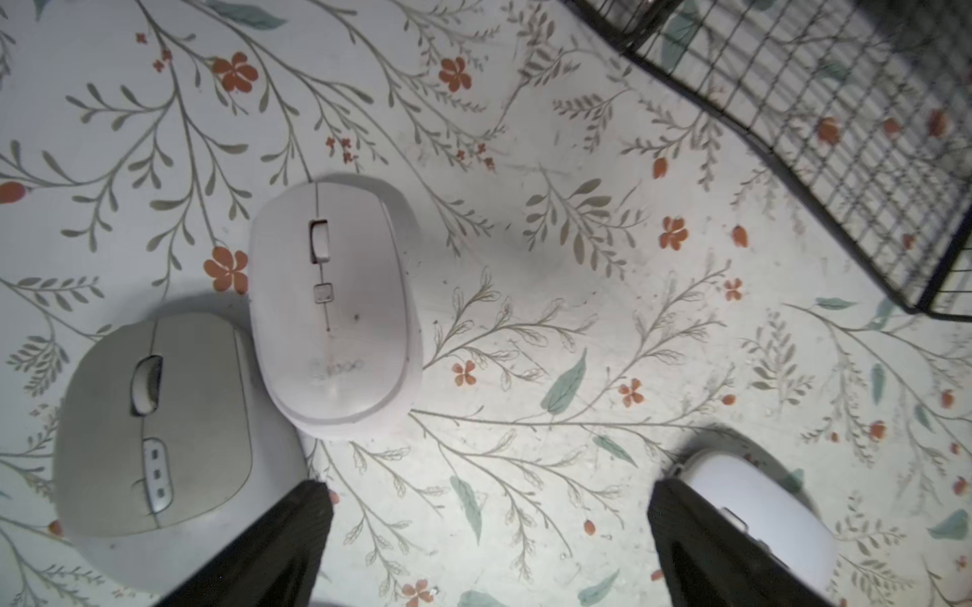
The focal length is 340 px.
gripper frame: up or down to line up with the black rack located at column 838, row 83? Up
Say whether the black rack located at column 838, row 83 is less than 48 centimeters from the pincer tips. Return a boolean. True
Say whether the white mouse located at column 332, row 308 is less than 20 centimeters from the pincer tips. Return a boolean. True
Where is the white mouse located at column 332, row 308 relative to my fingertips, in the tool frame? Left: 6.1 centimeters, up: 2.5 centimeters, forward: 5.7 centimeters
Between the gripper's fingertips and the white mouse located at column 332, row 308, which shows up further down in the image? The gripper's fingertips
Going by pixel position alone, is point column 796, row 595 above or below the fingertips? Below
